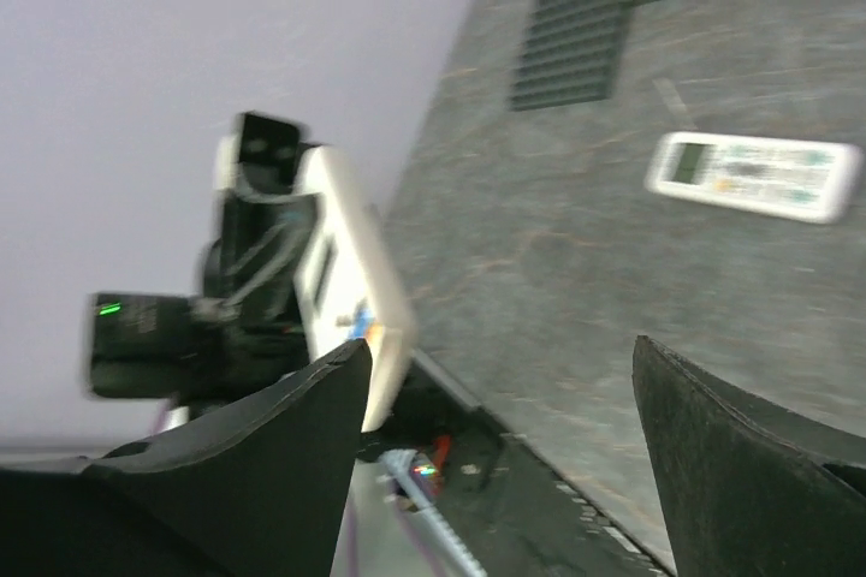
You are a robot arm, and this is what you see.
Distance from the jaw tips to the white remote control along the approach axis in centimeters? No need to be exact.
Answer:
19
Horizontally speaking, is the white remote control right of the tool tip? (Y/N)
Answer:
Y
